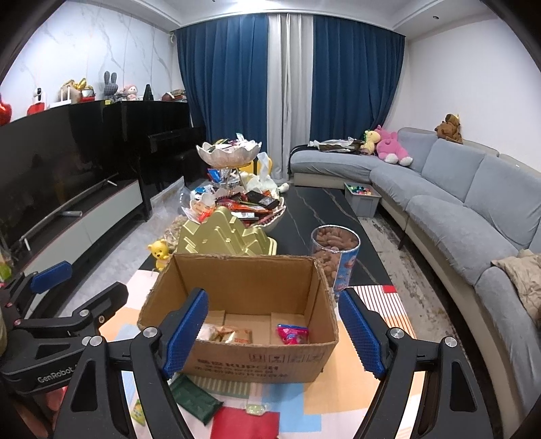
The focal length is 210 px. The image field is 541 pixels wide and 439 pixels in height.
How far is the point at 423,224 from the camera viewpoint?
3.007ft

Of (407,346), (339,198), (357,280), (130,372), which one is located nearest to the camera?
(407,346)

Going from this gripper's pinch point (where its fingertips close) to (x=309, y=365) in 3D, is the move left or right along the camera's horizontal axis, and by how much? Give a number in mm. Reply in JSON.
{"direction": "right", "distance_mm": 43}

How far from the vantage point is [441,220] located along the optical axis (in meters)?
0.786

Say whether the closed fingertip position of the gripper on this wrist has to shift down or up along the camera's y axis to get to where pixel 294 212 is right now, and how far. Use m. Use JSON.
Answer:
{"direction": "up", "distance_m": 0.114}

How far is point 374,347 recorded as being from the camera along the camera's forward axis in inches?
2.72

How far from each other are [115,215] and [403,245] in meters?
2.079

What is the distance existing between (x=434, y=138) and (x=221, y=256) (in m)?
2.324

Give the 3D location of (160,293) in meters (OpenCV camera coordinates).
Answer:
(-0.163, 0.088, 0.260)

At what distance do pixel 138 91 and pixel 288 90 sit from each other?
5.825 feet

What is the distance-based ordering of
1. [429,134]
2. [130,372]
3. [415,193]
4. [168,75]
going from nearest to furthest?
[130,372] < [415,193] < [429,134] < [168,75]

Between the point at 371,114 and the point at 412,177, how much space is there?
129.6cm

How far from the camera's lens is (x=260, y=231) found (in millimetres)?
392

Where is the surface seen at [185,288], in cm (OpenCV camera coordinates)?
(-16.1, 10.2, 34.6)

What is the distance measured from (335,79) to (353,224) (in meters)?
2.316

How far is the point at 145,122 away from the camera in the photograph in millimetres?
1545

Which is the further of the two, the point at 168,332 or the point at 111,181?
the point at 111,181

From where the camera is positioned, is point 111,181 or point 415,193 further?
point 111,181

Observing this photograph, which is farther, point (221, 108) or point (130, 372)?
point (221, 108)

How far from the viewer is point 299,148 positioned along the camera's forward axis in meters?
2.145

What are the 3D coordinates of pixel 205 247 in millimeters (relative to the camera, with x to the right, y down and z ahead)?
(-122, 26, 360)

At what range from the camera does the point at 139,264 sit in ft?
3.708

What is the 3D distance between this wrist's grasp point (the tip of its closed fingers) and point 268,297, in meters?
0.238

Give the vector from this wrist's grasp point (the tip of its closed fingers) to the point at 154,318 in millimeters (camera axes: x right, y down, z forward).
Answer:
(-162, 80, 101)

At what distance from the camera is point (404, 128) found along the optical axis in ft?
7.063

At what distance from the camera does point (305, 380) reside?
0.852 feet

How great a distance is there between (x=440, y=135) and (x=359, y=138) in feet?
3.675
